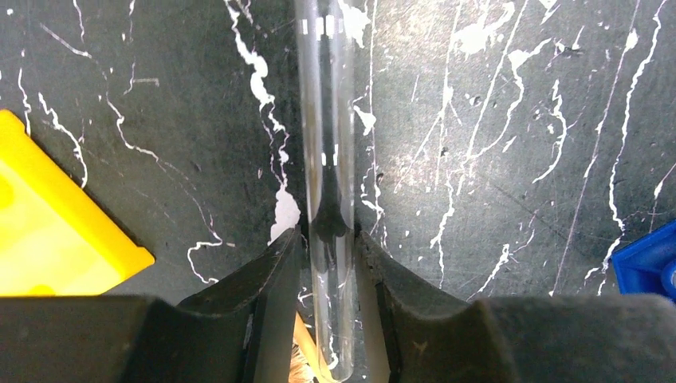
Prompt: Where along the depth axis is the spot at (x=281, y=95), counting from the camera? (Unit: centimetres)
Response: The spot at (x=281, y=95) sits about 12.7 centimetres away.

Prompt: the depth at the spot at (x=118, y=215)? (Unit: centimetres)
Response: 14.5 centimetres, roughly.

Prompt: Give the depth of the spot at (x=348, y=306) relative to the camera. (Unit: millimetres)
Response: 163 millimetres from the camera.

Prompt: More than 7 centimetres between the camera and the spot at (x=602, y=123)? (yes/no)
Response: yes

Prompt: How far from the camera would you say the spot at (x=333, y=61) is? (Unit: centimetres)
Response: It's about 12.1 centimetres away.

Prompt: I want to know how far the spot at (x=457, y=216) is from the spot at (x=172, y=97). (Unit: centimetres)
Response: It comes to 12.3 centimetres.

